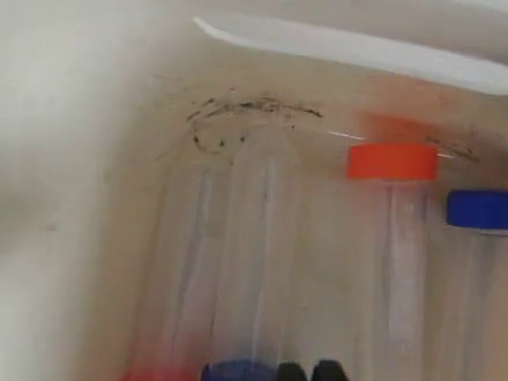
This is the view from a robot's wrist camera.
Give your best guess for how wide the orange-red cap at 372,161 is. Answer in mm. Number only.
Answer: 14
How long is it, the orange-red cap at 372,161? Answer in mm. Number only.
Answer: 35
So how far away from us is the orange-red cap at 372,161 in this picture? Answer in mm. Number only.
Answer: 221
